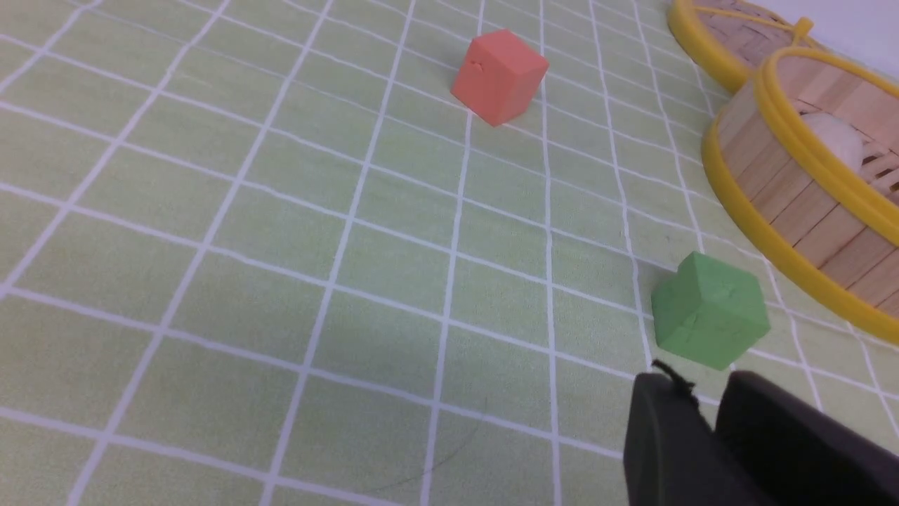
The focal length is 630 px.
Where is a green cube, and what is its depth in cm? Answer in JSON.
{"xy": [710, 313], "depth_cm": 27.8}
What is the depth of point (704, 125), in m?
0.479
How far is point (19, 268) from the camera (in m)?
0.204
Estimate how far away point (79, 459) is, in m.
0.174
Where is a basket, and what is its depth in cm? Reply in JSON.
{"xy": [812, 211], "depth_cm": 36.0}
